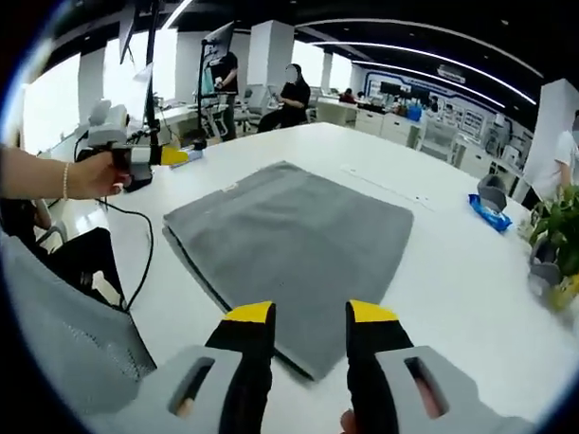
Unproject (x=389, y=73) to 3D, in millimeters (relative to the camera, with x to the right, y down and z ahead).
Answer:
(3345, -4995, 4975)

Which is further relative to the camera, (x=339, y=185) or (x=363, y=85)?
(x=363, y=85)

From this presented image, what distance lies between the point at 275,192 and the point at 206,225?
6.31 inches

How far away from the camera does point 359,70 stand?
18.125 feet

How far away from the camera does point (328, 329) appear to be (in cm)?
19.1

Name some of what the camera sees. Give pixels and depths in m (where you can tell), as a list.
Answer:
- cable (152,244)
- towel (294,234): 0.314 m

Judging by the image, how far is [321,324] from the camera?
19.6cm

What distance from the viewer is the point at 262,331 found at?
78mm

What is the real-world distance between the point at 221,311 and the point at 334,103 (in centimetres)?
331.8

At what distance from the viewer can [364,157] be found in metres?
0.64

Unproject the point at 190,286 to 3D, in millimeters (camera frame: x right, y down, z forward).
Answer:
(-130, 91, 229)

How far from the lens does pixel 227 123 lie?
2.25 metres

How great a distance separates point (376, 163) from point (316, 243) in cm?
45.5

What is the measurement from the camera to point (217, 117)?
2087 millimetres

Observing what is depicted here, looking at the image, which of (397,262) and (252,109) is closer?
(397,262)

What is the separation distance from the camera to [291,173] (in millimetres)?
498

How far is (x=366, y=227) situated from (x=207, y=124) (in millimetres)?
2299

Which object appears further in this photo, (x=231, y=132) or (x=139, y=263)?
(x=231, y=132)
